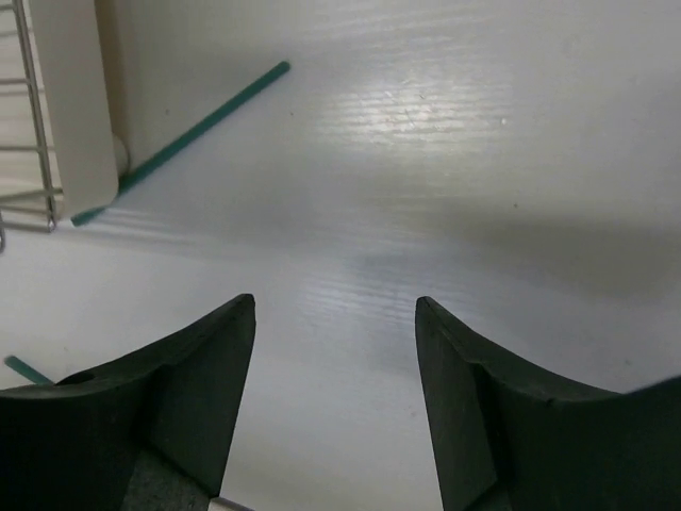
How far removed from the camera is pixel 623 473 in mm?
41

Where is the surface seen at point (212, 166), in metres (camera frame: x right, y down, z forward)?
(-0.074, -0.046, 0.224)

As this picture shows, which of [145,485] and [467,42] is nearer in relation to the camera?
[145,485]

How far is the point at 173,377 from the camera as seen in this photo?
0.270 ft

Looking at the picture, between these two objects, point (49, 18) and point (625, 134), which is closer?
point (625, 134)

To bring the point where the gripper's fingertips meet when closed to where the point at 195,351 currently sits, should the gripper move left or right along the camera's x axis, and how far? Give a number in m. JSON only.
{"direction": "left", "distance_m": 0.029}

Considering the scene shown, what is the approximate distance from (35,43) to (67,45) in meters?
0.015

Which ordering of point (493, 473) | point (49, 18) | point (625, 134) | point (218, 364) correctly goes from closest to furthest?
1. point (493, 473)
2. point (218, 364)
3. point (625, 134)
4. point (49, 18)

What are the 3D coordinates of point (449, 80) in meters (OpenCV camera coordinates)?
(0.040, -0.069, 0.167)

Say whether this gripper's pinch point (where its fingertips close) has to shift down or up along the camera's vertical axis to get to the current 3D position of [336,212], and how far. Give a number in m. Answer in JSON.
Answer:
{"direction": "up", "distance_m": 0.038}

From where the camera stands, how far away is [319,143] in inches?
7.71

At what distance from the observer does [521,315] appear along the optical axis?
7.04 inches

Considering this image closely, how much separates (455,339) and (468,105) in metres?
0.105

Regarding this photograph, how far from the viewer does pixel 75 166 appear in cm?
20.7

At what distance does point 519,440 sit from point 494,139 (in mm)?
134

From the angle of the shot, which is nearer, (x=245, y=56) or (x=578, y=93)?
(x=578, y=93)

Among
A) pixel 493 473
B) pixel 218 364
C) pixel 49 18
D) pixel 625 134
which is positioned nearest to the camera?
pixel 493 473

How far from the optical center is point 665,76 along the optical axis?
14.0 cm

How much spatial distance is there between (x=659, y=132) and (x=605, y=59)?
3.2cm

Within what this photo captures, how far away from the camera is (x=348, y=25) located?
0.581ft

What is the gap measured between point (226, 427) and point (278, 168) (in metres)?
0.129

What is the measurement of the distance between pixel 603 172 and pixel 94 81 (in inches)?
9.46

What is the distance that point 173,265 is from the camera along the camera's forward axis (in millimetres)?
255

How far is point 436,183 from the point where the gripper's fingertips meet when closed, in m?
0.072

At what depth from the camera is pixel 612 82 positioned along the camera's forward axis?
14.6cm

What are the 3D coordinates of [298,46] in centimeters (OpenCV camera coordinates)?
(-2.3, -9.3, 18.8)

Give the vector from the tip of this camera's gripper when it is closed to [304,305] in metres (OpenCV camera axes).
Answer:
(-0.018, 0.009, 0.074)
